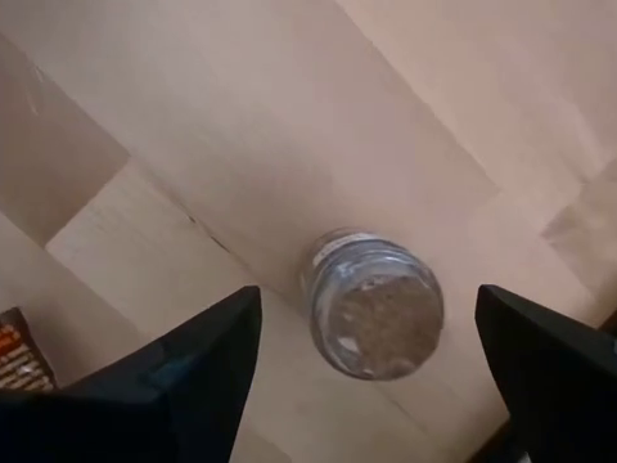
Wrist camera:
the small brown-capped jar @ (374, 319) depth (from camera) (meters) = 0.115
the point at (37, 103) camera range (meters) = 0.157
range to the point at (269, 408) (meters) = 0.178
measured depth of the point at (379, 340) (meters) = 0.116
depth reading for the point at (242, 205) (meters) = 0.168
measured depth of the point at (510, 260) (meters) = 0.178
